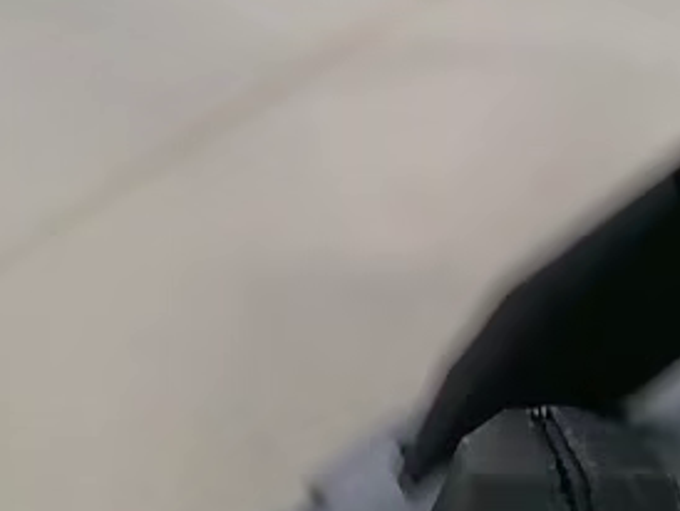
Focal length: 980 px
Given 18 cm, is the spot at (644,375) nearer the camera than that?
Yes
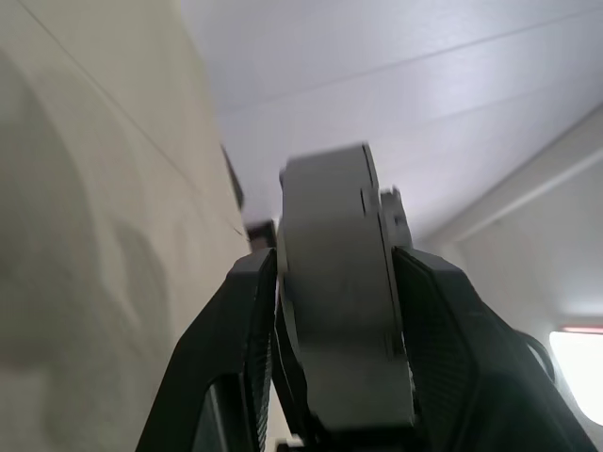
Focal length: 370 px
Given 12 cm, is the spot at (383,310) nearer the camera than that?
Yes
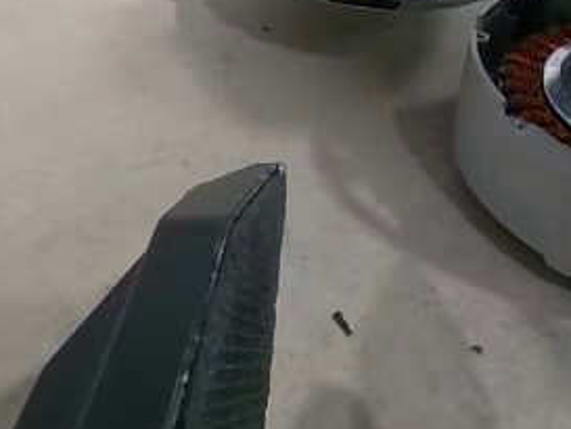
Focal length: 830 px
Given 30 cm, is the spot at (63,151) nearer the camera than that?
Yes
